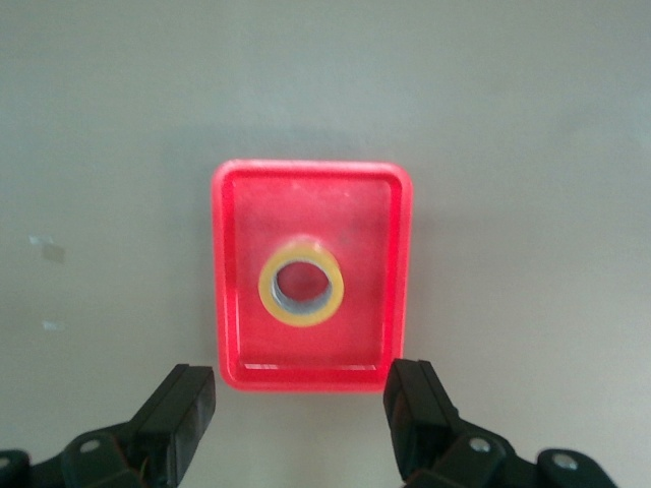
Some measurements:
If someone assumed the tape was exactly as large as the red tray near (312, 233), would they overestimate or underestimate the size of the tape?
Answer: Overestimate.
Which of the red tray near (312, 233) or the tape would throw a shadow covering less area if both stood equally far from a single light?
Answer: The tape.
